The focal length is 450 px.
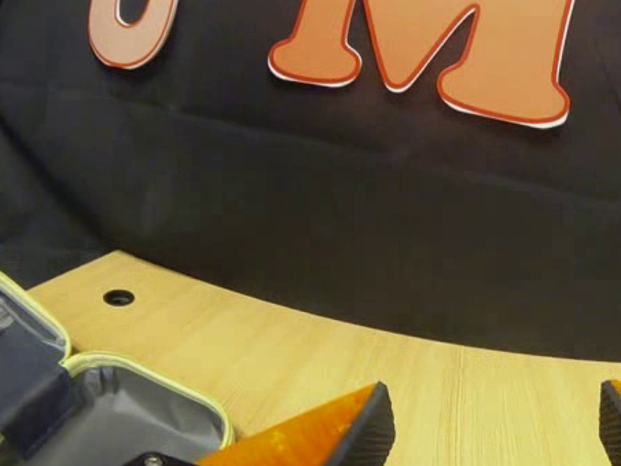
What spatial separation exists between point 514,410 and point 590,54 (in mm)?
468

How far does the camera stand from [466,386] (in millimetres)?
513

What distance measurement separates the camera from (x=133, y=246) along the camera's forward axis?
75.6 cm

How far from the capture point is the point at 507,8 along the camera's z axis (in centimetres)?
37.6

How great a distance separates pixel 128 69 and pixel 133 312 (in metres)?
0.39

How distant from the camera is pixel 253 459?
103 millimetres

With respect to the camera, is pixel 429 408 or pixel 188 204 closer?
pixel 429 408

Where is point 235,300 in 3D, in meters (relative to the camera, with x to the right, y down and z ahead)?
(-0.119, 0.112, 0.685)

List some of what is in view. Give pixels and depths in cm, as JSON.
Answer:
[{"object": "wall", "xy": [458, 237], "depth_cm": 50.5}, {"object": "light wooden table", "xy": [487, 430], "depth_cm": 43.2}]

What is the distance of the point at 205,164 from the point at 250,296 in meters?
0.23

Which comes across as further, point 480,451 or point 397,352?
point 397,352

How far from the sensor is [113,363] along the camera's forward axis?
0.41 m

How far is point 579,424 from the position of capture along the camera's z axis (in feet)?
1.39

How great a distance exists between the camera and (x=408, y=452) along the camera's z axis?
0.41 meters

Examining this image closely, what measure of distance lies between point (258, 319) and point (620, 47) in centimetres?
59.7

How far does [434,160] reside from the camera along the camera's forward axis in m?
0.48

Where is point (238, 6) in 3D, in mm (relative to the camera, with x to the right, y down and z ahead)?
(-114, -306, 498)

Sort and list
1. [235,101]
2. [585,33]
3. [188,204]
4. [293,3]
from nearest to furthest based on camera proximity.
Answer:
[585,33] → [293,3] → [235,101] → [188,204]
